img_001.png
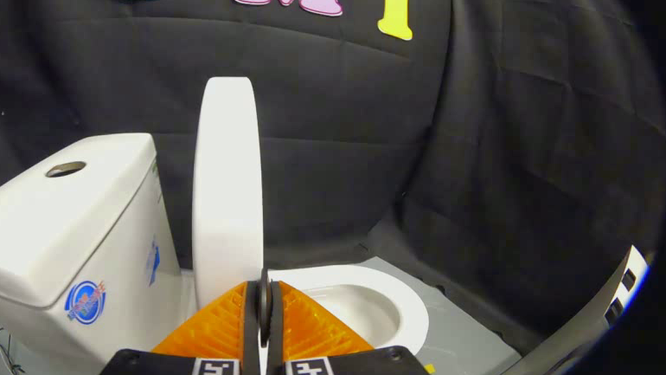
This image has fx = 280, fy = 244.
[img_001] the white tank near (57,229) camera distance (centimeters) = 9.9
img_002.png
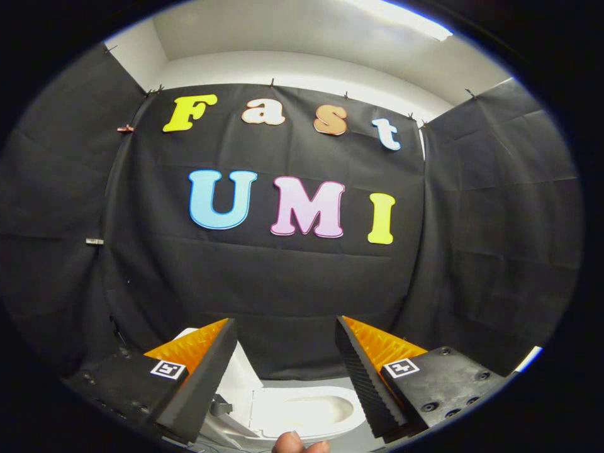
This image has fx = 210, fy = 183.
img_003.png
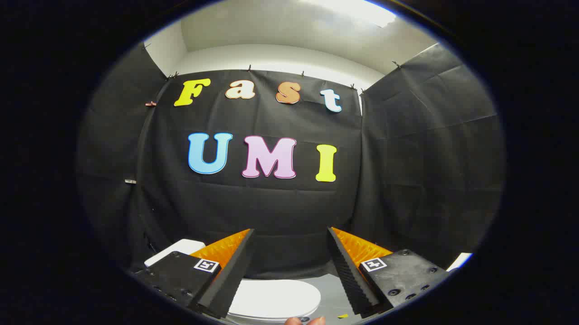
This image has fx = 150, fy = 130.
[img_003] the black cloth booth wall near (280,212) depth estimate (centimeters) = 89.9
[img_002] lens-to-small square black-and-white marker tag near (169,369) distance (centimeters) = 5.3
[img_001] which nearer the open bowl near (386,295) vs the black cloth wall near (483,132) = open bowl
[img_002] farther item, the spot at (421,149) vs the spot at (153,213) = spot at (421,149)
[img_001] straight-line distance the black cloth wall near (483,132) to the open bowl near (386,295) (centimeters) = 82.3
